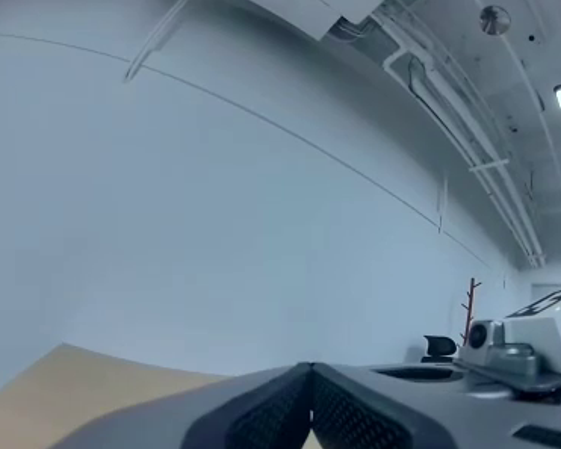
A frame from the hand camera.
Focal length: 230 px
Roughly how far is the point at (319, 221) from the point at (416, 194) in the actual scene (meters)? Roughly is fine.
They're about 1.0 metres apart.

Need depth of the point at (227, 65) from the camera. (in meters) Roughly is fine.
About 1.2 metres from the camera.

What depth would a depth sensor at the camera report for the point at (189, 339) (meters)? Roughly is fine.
I'd estimate 0.9 metres.

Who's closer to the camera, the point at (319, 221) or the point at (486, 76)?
The point at (319, 221), I think.

